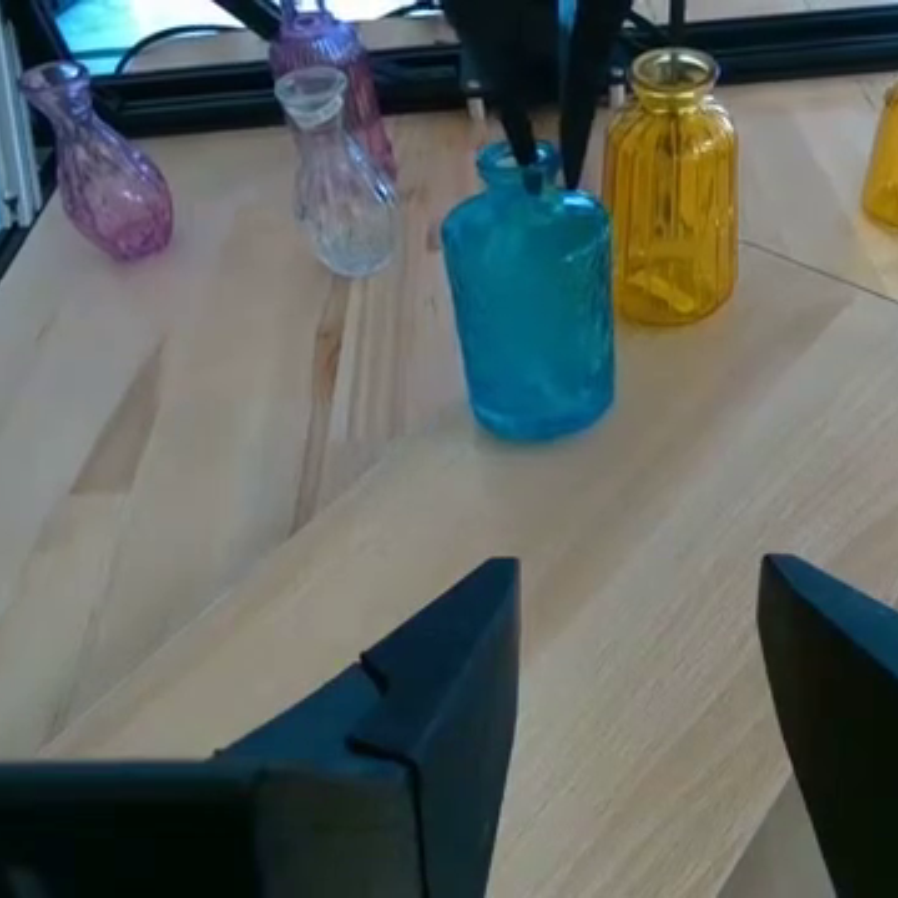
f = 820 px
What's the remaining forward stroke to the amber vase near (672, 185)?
~25.5 cm
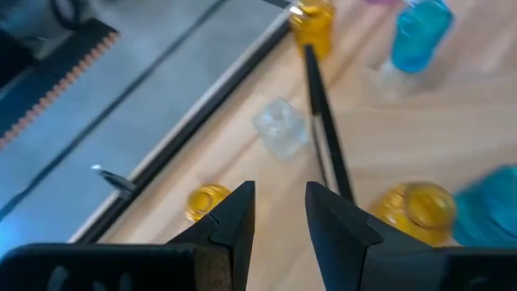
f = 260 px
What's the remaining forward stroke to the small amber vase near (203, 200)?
~16.7 cm
